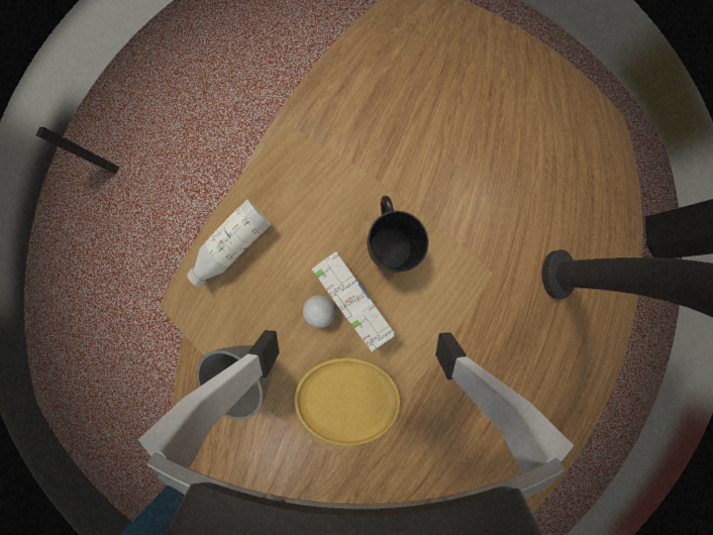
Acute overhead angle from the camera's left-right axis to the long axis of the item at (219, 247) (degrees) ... 42 deg
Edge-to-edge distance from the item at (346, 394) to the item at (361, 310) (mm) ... 30 millimetres
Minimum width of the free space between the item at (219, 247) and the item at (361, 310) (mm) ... 93 millimetres
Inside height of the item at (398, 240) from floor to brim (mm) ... 62 millimetres
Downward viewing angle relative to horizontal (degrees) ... 87 deg
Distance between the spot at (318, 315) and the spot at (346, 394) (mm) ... 137 millimetres
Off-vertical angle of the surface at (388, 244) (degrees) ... 90 deg
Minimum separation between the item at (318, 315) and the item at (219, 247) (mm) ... 112 millimetres
